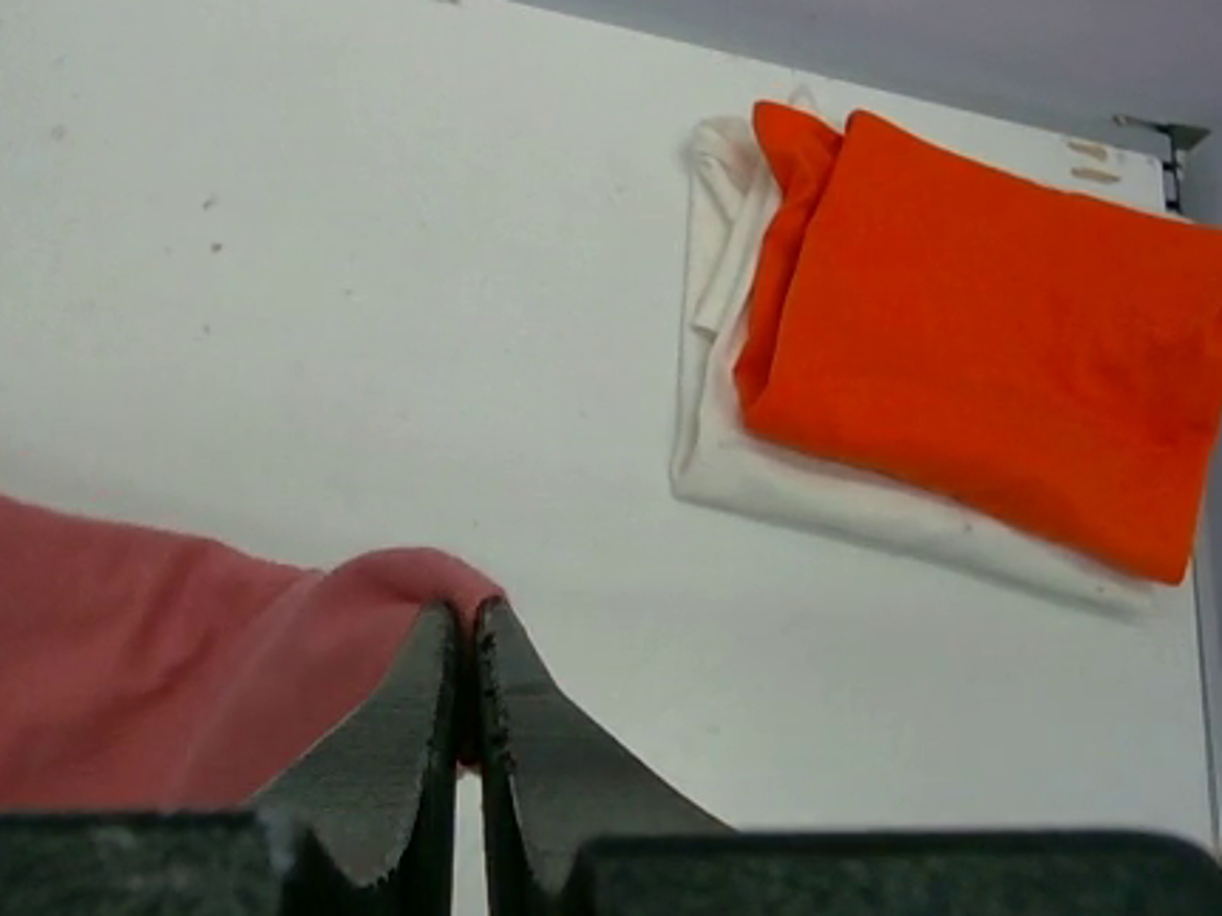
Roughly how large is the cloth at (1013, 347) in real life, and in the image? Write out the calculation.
Actual size ≈ 23.5 cm
Opposite edges: (761, 266), (1219, 414)
Size in pixels = √((1219 - 761)² + (414 - 266)²) = 481 px
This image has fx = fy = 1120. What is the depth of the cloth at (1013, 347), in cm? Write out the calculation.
Distance from the camera = focal length · actual size / size in pixels = 1120 · 23.5 / 481 = 54.7 cm
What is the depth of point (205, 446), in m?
0.532
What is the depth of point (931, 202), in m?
0.572
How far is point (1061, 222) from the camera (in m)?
0.574
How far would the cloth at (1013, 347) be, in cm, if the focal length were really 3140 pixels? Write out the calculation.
Distance from the camera = focal length · actual size / size in pixels = 3140 · 23.5 / 481 = 153.4 cm
